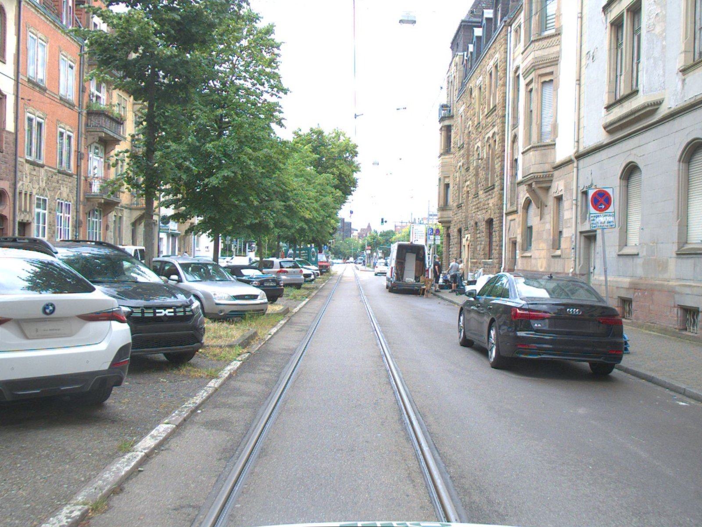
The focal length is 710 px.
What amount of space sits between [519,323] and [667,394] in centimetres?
214

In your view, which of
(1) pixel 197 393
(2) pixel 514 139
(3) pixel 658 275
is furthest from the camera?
(2) pixel 514 139

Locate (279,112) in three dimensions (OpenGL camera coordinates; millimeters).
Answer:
(-2129, 4287, -21171)

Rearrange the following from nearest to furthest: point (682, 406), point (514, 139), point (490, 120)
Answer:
point (682, 406), point (514, 139), point (490, 120)

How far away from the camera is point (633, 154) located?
17.7 m

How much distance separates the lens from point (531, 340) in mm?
10011

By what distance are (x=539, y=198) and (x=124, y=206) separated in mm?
29883

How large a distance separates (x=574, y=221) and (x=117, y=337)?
1824cm

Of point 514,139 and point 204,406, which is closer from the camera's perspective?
point 204,406

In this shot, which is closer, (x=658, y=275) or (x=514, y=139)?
(x=658, y=275)

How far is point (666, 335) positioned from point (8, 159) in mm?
27340

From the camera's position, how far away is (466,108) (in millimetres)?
43175

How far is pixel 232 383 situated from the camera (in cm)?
867

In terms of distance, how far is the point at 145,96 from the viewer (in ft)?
48.6

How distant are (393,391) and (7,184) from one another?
27.6m

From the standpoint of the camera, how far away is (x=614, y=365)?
1067 cm

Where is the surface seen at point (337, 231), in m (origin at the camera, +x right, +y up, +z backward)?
(-1.25, 2.78, -64.49)

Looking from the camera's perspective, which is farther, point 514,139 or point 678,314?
point 514,139

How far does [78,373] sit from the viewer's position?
588cm

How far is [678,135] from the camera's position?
1534 centimetres

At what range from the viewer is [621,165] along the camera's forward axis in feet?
60.9

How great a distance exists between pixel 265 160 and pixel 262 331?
790 centimetres

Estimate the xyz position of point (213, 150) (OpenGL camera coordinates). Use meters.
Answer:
(-3.64, 2.85, -18.82)
